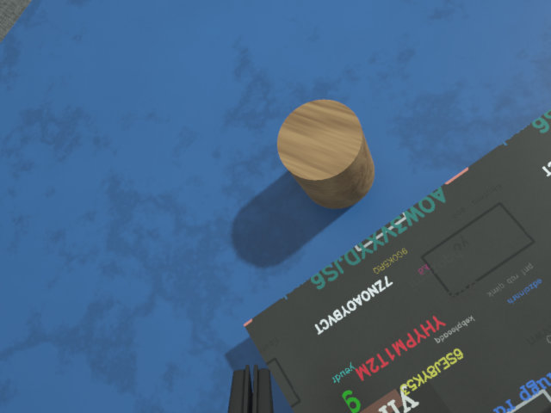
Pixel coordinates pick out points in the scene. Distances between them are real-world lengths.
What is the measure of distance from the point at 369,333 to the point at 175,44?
0.507 ft

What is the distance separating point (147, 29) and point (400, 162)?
0.135 meters

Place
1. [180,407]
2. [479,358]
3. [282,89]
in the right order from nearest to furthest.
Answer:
[479,358], [180,407], [282,89]

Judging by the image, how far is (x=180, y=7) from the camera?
246mm

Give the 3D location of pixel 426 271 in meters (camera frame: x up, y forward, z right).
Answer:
(-0.020, 0.167, 0.048)

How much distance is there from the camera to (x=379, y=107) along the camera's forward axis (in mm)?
203

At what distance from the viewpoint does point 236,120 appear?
0.220 meters

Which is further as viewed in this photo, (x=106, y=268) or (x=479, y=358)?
(x=106, y=268)

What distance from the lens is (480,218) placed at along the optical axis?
0.548 ft

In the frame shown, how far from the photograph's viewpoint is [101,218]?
8.91 inches

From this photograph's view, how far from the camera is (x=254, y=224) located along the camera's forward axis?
20.5cm

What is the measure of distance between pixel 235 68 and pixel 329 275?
0.338 ft

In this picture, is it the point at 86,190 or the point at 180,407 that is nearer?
the point at 180,407

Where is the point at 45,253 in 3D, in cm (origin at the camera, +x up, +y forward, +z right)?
(-2.0, 23.0, -10.0)

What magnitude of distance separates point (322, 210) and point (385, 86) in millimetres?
54

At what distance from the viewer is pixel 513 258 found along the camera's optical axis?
161mm

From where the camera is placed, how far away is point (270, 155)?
0.693 ft

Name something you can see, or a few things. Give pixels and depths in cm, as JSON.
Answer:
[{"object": "cylinder", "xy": [327, 153], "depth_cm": 16.8}]
